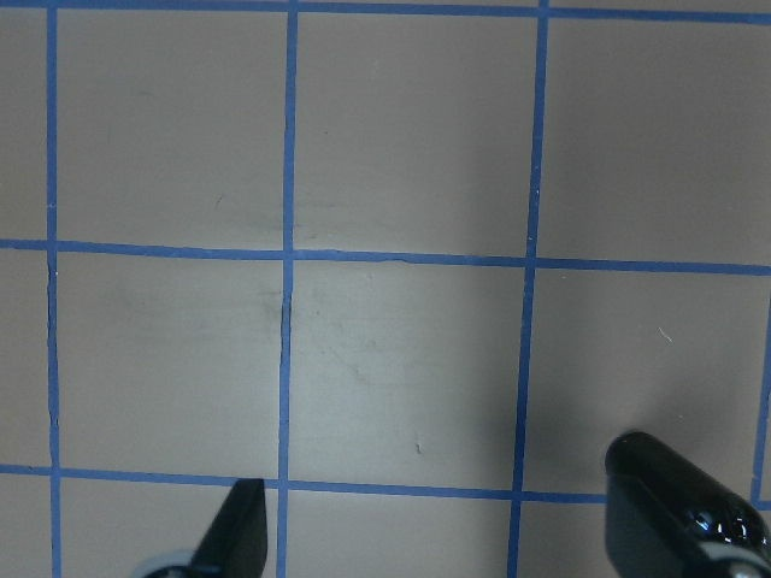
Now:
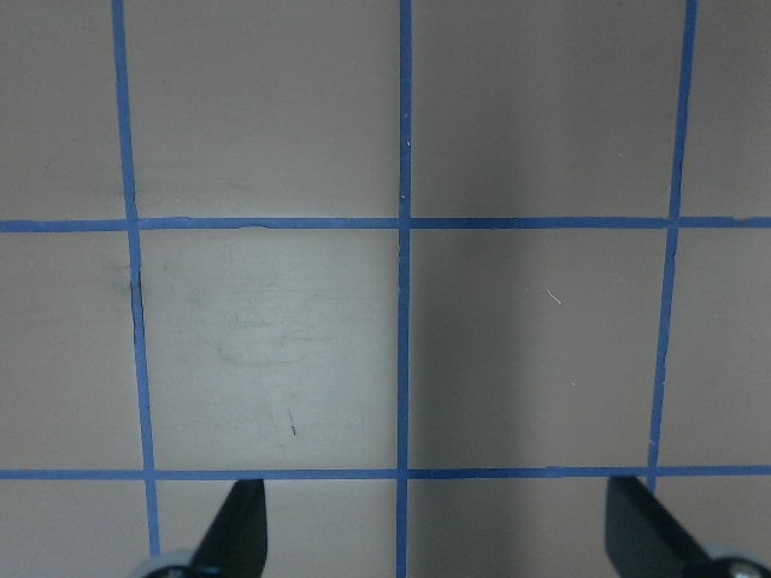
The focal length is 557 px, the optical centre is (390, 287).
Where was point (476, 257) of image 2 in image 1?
[595, 295]
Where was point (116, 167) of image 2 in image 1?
[278, 205]
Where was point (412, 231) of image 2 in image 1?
[537, 270]
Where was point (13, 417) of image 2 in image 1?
[165, 424]
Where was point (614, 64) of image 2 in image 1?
[726, 128]
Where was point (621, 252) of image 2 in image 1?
[729, 296]
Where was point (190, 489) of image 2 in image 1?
[319, 500]
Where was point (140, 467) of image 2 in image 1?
[275, 476]
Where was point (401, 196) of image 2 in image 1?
[529, 238]
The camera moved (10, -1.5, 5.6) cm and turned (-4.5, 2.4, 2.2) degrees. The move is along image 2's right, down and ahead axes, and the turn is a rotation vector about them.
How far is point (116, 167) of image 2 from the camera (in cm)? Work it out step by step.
In image 1: (278, 205)
Lens distortion: small
Without the rotation = (278, 205) rotated by (4.5, -2.4, -2.2) degrees = (248, 164)
Parallax in x = 248 - 116 = 132 px
Pixels from centre = 248 - 390 = -142 px
Depth = (focal length * move right - pixels from centre * move ahead) / parallax = (557 * 10 - (-142) * 5.6) / 132 = (5570 - (-795.2)) / 132 = 6365.2 / 132 = 48.2 cm
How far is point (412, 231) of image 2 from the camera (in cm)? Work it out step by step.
In image 1: (537, 270)
Lens distortion: small
Without the rotation = (537, 270) rotated by (4.5, -2.4, -2.2) degrees = (511, 221)
Parallax in x = 511 - 412 = 99 px
Pixels from centre = 511 - 390 = 121 px
Depth = (focal length * move right - pixels from centre * move ahead) / parallax = (557 * 10 - 121 * 5.6) / 99 = (5570 - 677.6) / 99 = 4892.4 / 99 = 49.4 cm
